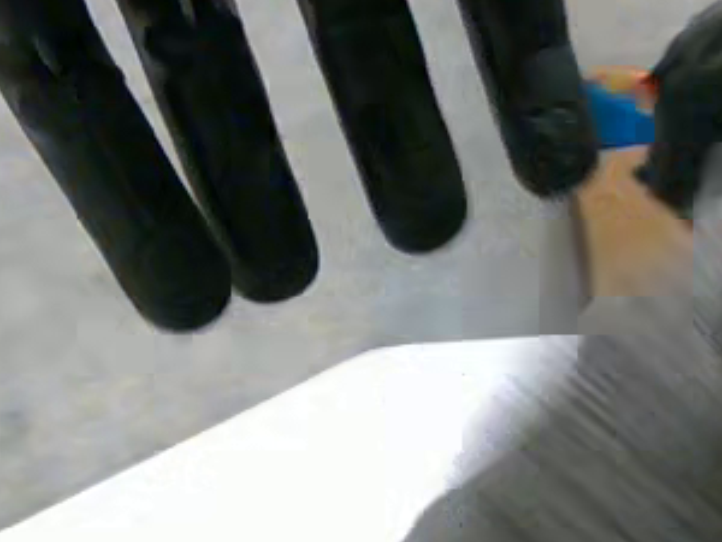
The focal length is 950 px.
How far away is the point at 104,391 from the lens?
816 mm

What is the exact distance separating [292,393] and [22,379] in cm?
26.5

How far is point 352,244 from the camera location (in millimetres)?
1082

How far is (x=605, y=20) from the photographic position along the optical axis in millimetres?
1641

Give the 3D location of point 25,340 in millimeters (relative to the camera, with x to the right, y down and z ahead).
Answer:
(-260, 56, 767)

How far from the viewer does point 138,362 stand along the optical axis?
2.772 ft

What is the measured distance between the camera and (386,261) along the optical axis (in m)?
1.126

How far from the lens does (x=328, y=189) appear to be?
41.81 inches

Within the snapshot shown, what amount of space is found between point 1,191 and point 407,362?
0.403 meters

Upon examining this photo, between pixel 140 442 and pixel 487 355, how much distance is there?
1.069 feet

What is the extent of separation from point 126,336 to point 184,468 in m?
0.137

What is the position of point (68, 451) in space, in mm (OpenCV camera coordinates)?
(-235, 147, 784)

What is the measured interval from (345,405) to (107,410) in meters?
0.201

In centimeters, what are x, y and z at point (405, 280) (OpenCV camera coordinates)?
(5.6, 1.3, 115.3)

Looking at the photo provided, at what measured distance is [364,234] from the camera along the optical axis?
3.618ft

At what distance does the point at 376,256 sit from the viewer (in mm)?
1115

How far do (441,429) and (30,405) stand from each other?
0.326 meters

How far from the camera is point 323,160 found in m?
1.059
